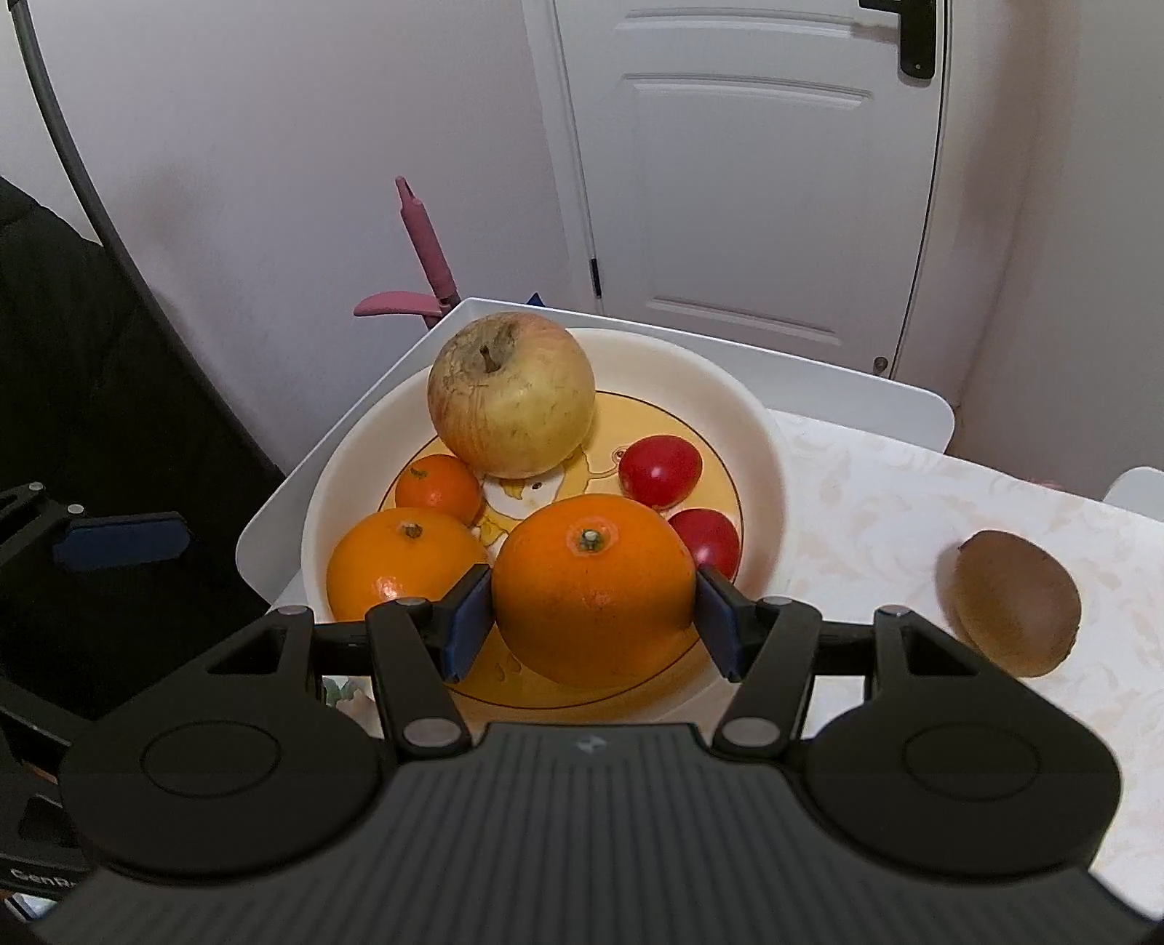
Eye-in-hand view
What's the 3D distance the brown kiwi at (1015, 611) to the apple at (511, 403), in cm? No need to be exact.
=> 21 cm or so.
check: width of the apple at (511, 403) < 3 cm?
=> No
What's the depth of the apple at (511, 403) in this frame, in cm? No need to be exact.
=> 20 cm, roughly.
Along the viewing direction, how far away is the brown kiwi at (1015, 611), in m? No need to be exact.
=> The depth is 0.15 m.
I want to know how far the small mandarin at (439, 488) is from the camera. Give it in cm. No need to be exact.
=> About 21 cm from the camera.
